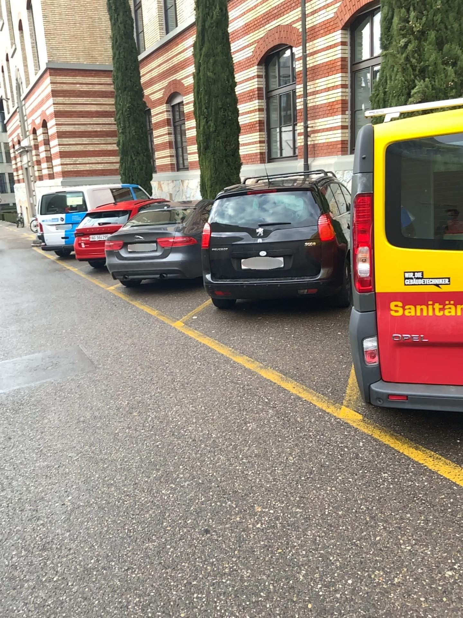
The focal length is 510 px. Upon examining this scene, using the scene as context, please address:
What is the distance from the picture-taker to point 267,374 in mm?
4320

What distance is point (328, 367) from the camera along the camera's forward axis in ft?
14.3

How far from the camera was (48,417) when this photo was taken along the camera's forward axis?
3809 millimetres

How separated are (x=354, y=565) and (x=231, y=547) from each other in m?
0.54

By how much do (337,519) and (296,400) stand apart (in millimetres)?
1375

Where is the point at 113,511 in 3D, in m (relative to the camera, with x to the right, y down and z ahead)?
(-0.60, 1.08, 2.64)

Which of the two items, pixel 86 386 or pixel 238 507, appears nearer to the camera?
pixel 238 507

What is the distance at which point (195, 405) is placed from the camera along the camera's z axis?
385 centimetres

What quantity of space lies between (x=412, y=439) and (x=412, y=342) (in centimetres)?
62

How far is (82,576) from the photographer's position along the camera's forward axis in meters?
2.22

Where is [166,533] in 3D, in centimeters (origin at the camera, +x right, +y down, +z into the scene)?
(-31, 110, 245)

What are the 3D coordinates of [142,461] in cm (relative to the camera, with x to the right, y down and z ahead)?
(-54, 97, 312)

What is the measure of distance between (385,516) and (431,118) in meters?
2.08

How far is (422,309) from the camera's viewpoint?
9.32ft

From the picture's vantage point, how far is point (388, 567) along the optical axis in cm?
212

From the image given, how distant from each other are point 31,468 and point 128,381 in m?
1.33

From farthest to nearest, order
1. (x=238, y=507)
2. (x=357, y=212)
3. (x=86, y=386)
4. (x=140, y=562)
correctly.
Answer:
(x=86, y=386) > (x=357, y=212) > (x=238, y=507) > (x=140, y=562)

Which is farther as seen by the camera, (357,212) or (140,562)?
(357,212)

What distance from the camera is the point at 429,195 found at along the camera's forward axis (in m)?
2.71

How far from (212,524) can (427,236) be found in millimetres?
1852

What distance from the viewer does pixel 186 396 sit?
403cm

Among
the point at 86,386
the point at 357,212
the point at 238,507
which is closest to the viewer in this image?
the point at 238,507

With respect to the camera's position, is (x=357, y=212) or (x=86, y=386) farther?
(x=86, y=386)
